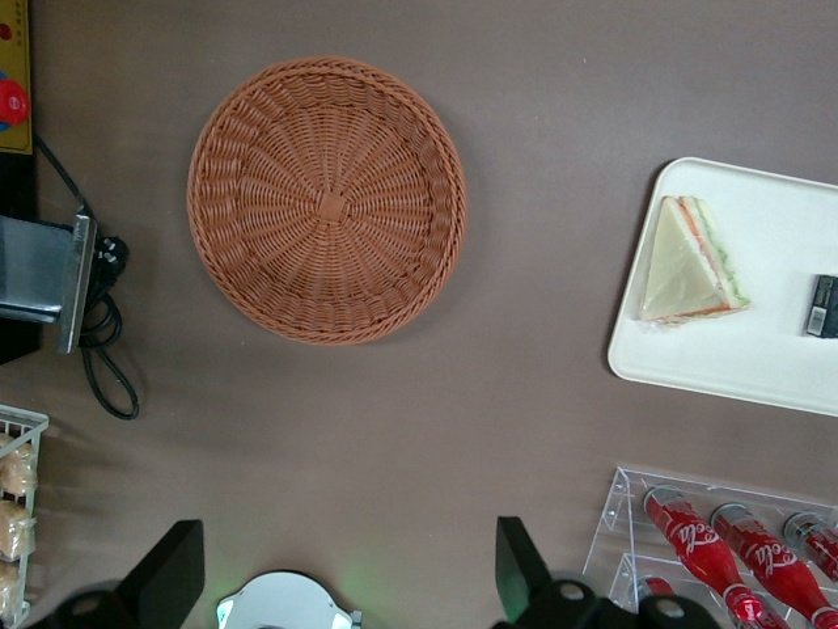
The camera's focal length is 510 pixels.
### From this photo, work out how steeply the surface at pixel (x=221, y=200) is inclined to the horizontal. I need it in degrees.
56

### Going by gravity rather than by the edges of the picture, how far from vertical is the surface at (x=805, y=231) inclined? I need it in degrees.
89

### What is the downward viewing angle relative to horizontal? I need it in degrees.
76

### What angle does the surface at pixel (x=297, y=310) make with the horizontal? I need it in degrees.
48

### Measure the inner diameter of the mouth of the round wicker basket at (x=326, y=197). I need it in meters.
0.274

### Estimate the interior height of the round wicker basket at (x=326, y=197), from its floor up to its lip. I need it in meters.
0.047

